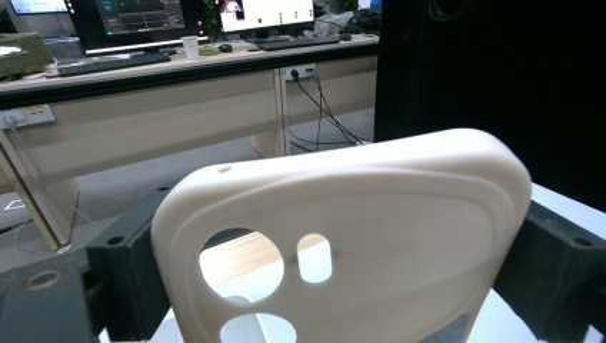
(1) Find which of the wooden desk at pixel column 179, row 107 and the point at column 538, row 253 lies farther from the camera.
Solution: wooden desk at pixel column 179, row 107
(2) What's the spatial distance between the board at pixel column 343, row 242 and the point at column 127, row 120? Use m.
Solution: 1.56
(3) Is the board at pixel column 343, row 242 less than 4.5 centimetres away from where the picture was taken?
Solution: Nope.
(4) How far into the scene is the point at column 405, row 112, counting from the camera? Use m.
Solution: 1.46
